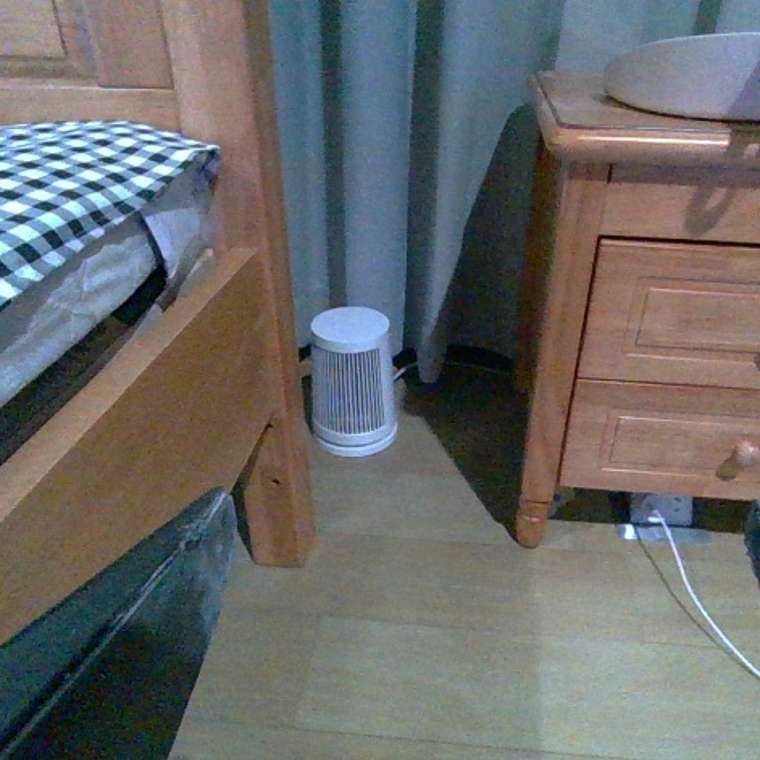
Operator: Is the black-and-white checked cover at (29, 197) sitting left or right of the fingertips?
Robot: Left.
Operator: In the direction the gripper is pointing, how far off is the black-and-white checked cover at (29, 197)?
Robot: 24.8 cm.
